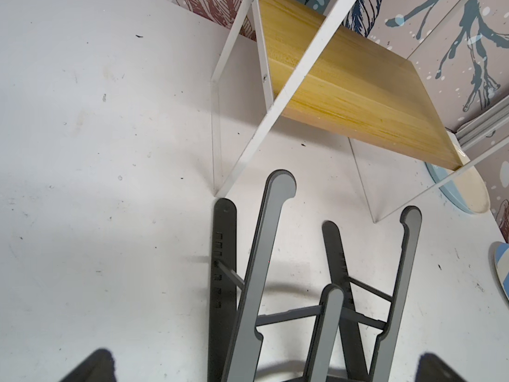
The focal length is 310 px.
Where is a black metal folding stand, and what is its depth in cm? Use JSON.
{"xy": [235, 338], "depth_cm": 26.2}
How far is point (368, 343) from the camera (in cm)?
40.4
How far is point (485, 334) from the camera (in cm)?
52.6
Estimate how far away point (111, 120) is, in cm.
37.9
